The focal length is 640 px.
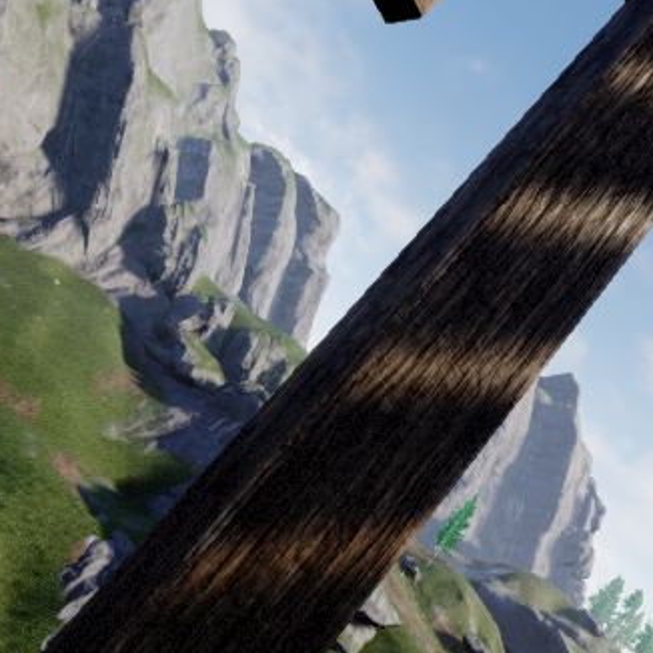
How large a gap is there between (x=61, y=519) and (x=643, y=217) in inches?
1949

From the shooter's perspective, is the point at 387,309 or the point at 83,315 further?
the point at 83,315

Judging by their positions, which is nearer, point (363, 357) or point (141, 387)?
point (363, 357)

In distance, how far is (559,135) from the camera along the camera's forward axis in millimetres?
1414

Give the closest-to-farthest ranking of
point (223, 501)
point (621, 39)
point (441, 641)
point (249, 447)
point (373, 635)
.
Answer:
point (223, 501)
point (249, 447)
point (621, 39)
point (373, 635)
point (441, 641)

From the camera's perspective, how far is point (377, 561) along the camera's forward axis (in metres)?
1.36

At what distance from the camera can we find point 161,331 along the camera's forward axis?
3147 inches

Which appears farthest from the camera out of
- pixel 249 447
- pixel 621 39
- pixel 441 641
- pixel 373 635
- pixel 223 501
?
pixel 441 641

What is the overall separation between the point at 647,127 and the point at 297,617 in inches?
53.1

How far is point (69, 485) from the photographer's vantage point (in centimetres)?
4824

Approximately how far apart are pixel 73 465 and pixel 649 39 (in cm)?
5634

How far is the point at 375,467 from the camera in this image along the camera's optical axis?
1335 millimetres

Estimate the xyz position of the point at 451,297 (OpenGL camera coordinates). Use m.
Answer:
(0.27, 0.07, -1.35)

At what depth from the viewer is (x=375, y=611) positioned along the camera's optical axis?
5006 cm

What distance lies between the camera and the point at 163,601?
47.7 inches

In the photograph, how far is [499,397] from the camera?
56.2 inches

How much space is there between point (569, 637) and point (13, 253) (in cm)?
8035

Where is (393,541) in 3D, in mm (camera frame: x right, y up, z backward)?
(138, -431, -1371)

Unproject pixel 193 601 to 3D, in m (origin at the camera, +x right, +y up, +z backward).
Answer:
(-0.24, -0.49, -1.23)

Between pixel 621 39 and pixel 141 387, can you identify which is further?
pixel 141 387

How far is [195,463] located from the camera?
62917mm

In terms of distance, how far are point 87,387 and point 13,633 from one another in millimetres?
28223

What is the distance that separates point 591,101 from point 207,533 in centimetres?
125
